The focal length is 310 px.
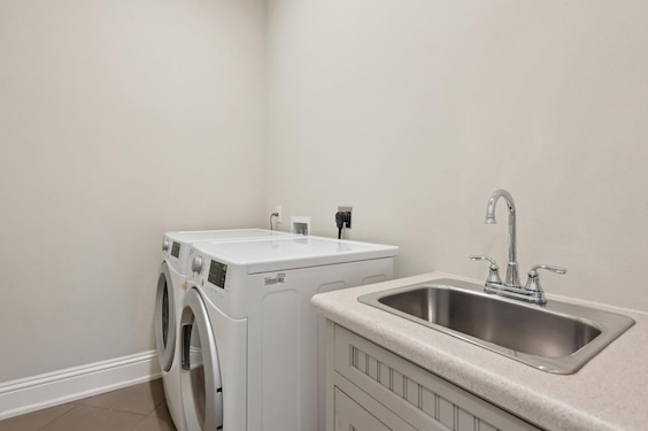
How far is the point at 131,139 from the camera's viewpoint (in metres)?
2.04

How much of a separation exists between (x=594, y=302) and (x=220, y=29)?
2746 millimetres

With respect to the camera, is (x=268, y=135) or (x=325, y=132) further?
(x=268, y=135)

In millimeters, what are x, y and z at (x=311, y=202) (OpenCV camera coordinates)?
(-81, -85, 2015)

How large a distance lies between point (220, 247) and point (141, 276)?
1.14 metres

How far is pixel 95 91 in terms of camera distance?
192 centimetres

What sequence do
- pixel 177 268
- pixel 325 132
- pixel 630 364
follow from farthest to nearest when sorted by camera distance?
pixel 325 132, pixel 177 268, pixel 630 364

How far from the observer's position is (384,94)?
1483 millimetres

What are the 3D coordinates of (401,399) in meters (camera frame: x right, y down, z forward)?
(0.16, 0.39, 0.67)

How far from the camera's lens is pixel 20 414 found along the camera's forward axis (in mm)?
1711

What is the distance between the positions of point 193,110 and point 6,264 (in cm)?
144

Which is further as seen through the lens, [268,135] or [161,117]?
[268,135]

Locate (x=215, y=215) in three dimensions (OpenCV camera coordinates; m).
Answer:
(-0.84, 0.00, 2.38)

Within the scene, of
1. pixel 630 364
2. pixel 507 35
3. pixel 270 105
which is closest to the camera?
pixel 630 364

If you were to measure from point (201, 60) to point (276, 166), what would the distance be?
0.97 m

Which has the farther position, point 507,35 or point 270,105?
point 270,105

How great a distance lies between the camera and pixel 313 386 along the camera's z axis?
1.11 meters

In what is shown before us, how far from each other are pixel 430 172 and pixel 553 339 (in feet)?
2.25

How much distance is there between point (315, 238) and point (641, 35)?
141cm

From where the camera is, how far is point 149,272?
212 cm

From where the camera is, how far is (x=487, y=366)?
527mm

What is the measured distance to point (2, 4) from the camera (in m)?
1.65

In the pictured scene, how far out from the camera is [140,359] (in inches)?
81.6
